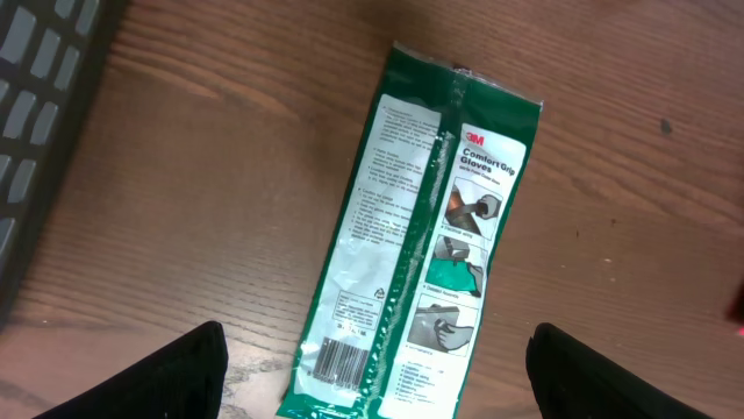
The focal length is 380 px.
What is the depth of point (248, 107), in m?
0.293
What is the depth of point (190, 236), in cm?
28.4
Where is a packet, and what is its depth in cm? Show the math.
Location: (384, 359)
Opposite edges: (336, 229), (487, 275)
Size in the image = √((487 − 336)² + (275 − 229)²) = 158 px
Real size ≈ 12.7 cm
Distance from the camera = focal length × real size ÷ size in the image = 380 × 12.7 ÷ 158 = 30.5 cm
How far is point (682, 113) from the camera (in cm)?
35.4
